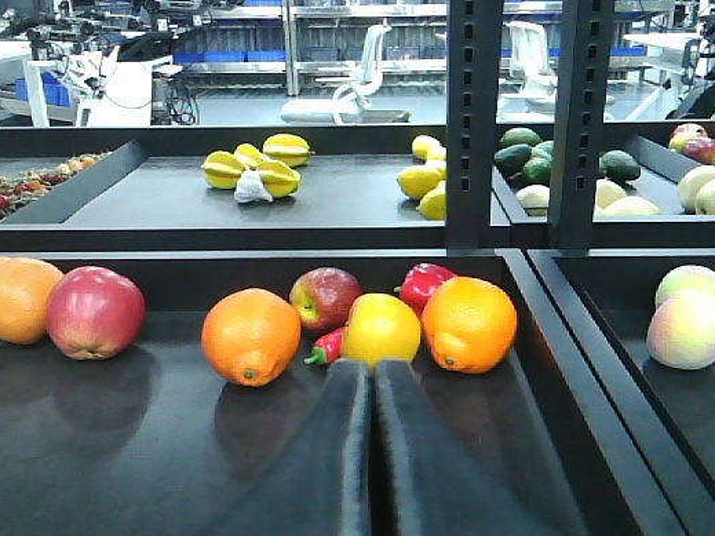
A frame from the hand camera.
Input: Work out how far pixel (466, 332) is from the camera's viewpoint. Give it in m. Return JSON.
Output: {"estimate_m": 0.651}
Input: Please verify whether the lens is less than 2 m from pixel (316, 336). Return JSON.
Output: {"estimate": true}
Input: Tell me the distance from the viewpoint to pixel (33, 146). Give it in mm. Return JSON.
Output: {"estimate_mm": 1605}
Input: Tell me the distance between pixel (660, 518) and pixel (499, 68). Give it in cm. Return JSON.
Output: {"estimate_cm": 51.0}
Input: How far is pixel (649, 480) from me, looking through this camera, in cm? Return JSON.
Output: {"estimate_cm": 44.5}
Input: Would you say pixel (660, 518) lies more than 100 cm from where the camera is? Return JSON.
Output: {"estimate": false}
